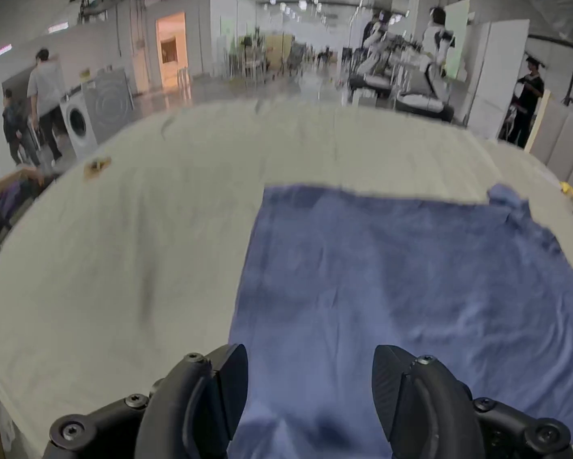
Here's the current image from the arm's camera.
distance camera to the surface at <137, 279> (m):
0.257
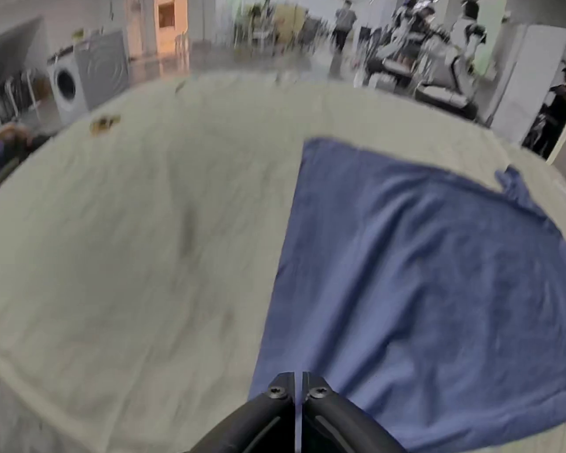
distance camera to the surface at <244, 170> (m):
0.360
